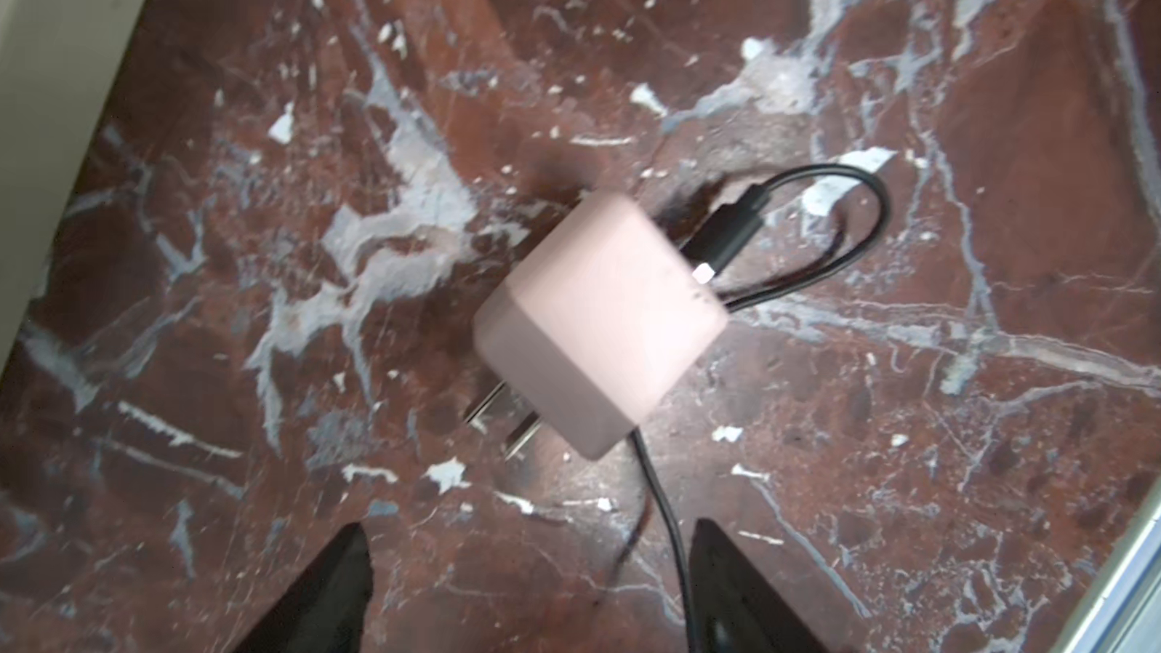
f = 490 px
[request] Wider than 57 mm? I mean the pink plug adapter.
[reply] nope
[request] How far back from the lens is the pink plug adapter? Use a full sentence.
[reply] The pink plug adapter lies at roughly 108 mm from the camera.
